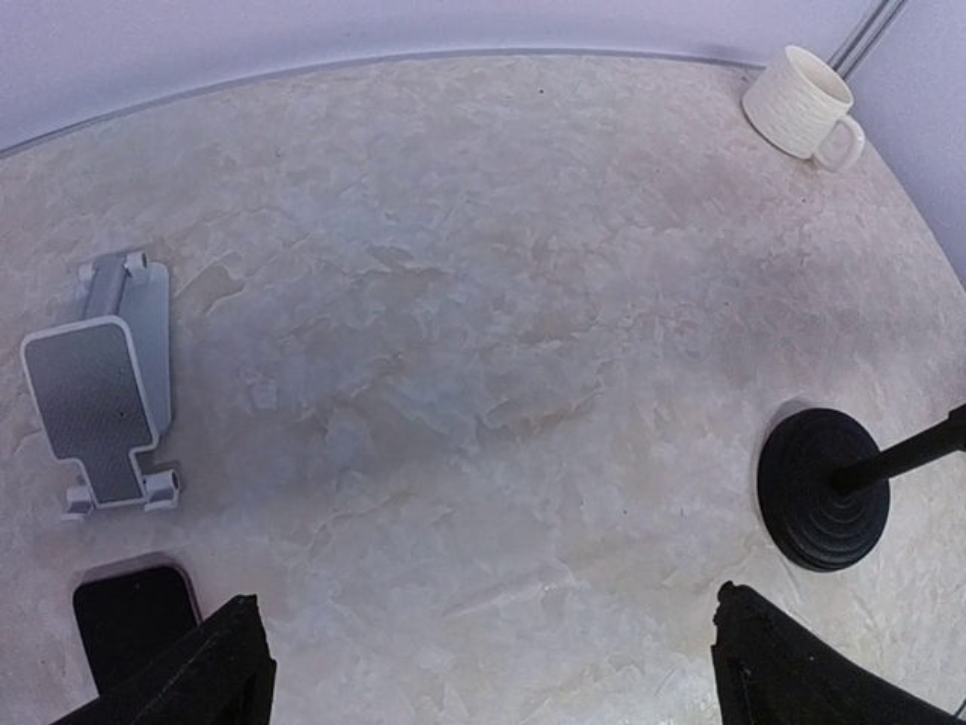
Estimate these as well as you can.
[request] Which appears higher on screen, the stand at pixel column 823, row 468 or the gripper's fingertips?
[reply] The stand at pixel column 823, row 468.
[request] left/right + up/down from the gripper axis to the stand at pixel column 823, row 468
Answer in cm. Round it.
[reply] 23 cm right, 11 cm down.
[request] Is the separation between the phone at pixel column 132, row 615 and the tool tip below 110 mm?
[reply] No.
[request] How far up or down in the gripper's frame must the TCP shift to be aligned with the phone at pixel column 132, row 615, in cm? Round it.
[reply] 11 cm down.
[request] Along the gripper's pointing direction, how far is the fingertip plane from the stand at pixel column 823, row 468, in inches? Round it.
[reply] 7 in.
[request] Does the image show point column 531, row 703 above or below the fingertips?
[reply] Below.
